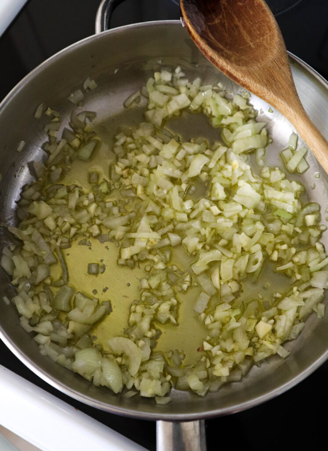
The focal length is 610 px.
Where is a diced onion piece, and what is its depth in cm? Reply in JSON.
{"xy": [128, 351], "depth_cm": 44.7}
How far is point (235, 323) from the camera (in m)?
0.45
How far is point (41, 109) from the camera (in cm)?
50.5
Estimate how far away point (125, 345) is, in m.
0.45
